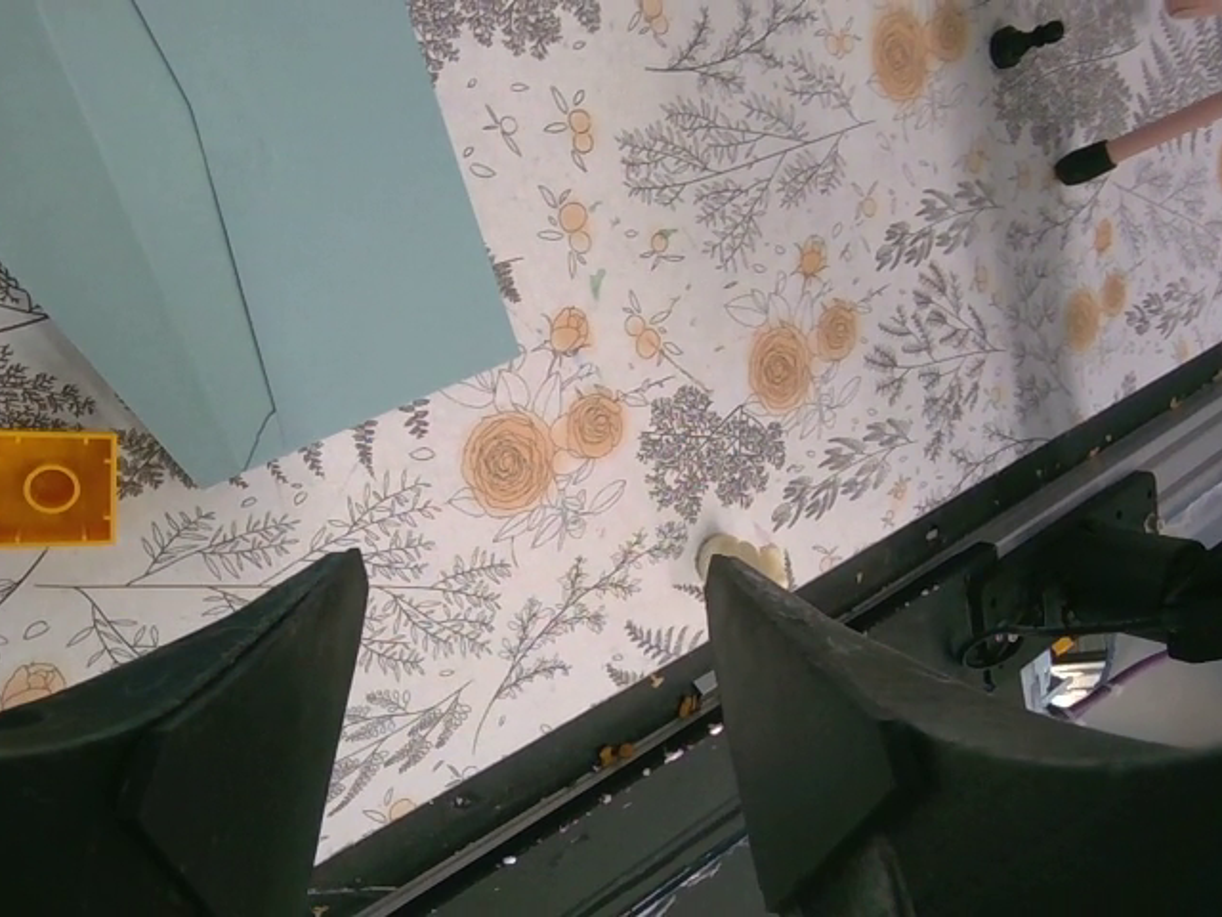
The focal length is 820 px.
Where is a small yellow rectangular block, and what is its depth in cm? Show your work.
Position in the image: (48, 467)
Endpoints: (50, 430), (50, 545)
Apparent size = 545 − 430 = 115 px
True size ≈ 3.2 cm
Distance from the camera = focal length × true size ÷ apparent size = 820 × 3.2 ÷ 115 = 22.8 cm
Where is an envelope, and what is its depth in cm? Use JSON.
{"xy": [184, 151], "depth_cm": 25.1}
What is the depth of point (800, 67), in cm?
37.3
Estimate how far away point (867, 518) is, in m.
0.425
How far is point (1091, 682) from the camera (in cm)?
54.0
